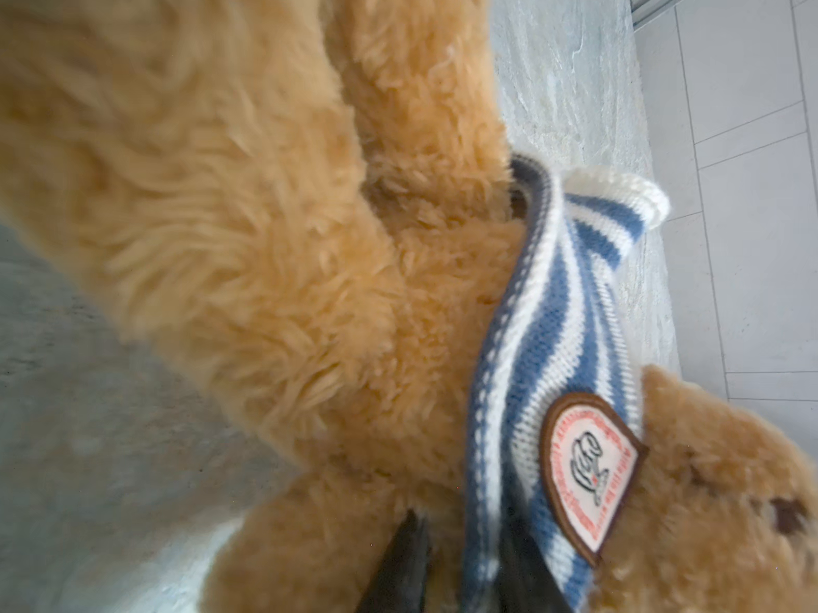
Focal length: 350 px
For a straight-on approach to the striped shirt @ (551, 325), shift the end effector 2.5 cm to the right and 4.7 cm up.
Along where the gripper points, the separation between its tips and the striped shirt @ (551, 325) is 1.8 cm.
